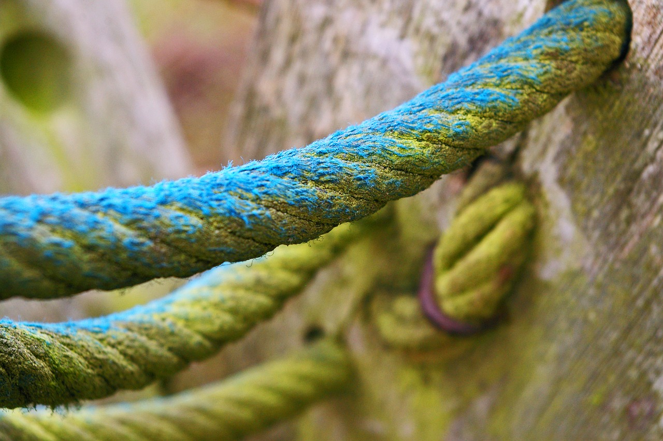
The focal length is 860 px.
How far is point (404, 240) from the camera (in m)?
0.298
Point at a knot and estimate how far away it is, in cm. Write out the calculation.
Pixel: (478, 259)
Endpoints: (440, 327), (521, 184)
Size in pixels = √((521 - 440)² + (327 - 184)²) = 164 px
Actual size ≈ 5.0 cm
Depth = focal length × actual size / size in pixels = 860 × 5.0 / 164 = 26.2 cm
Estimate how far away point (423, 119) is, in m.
0.205
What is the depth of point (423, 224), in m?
0.291
